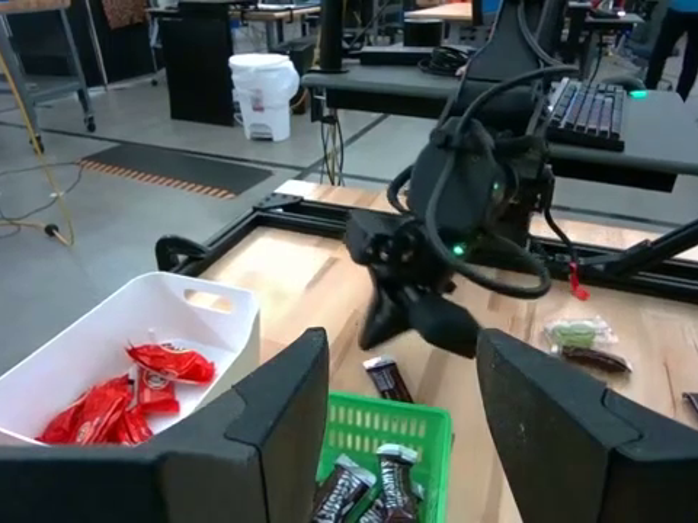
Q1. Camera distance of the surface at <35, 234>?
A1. 8.8 feet, roughly.

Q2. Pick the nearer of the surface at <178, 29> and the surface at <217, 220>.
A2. It looks like the surface at <217, 220> is nearer.

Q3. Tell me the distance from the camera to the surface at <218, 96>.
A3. 13.4 feet from the camera.

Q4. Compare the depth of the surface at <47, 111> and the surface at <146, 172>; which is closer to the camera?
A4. The surface at <146, 172> is the nearer one.

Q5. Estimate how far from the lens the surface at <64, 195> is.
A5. Around 10.2 feet.

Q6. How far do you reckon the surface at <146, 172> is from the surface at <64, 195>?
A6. Approximately 1.8 feet.

